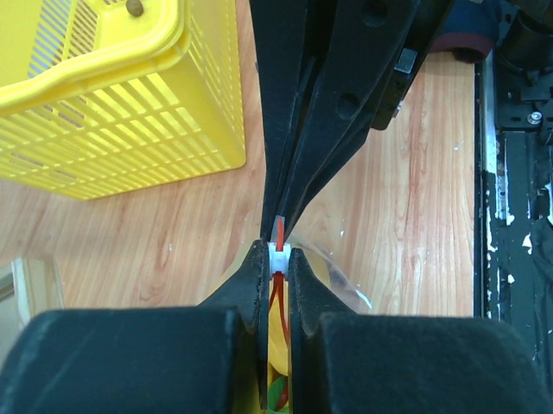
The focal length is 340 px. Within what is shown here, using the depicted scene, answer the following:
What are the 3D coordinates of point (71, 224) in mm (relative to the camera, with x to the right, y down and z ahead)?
(-305, 21, 484)

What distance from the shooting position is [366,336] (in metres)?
0.033

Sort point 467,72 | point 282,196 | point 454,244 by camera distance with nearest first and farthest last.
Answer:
point 282,196 < point 454,244 < point 467,72

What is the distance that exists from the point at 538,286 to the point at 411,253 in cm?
12.0

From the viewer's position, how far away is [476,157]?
1.247 ft

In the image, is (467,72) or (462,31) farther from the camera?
(467,72)

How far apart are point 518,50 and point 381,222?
243 millimetres

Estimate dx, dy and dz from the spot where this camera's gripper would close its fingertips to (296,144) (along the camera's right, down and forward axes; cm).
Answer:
(0.7, -4.5, -1.2)

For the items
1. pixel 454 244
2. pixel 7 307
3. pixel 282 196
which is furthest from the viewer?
pixel 7 307

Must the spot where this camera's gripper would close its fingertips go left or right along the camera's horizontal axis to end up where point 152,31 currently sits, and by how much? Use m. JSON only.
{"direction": "left", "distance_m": 0.081}

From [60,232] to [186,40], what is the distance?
0.392 meters

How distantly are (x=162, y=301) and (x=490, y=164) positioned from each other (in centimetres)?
41.6

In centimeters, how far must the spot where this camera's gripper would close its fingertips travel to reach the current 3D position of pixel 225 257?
27.3

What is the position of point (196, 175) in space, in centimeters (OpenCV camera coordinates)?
(-11.1, -4.5, 44.1)

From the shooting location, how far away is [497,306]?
32.7cm

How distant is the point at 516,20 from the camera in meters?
0.355

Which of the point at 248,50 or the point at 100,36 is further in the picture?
the point at 100,36

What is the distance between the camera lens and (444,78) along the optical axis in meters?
0.421

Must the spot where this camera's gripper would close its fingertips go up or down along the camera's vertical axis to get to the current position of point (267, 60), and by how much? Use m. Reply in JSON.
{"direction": "up", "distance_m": 0.071}

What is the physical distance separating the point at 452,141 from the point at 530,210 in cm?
11.0

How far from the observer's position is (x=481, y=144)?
0.384 metres

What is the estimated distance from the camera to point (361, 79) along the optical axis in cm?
11.1

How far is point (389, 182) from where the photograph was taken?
1.293 ft

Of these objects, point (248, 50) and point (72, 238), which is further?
point (248, 50)

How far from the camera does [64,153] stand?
13.40 inches

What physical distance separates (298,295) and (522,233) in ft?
1.149

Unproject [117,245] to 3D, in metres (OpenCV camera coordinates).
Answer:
(-0.222, 0.048, 0.454)
